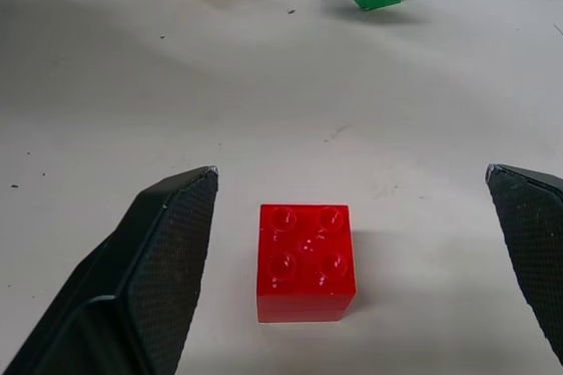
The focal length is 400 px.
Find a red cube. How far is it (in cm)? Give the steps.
Position in the image: (306, 283)
Opposite edges: (257, 263), (353, 263)
Size in pixels = 353 − 257 = 96 px
True size ≈ 2.9 cm
Distance = focal length × true size / size in pixels = 400 × 2.9 / 96 = 12.1 cm
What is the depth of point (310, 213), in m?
0.13
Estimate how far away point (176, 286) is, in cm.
7.3
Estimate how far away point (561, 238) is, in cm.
7.2
